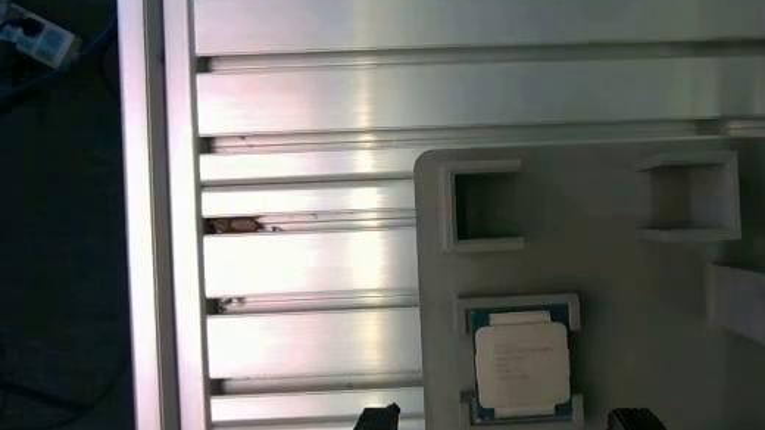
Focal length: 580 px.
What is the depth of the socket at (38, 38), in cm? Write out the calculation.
Real size ≈ 7.3 cm
Edge pixels: (29, 57), (47, 21)
Size in pixels = √((47 - 29)² + (57 - 21)²) = 40 px
Depth = focal length · real size / size in pixels = 580 · 7.3 / 40 = 105.8 cm
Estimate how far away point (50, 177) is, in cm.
108.5
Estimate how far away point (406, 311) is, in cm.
28.7
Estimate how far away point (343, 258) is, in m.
0.287
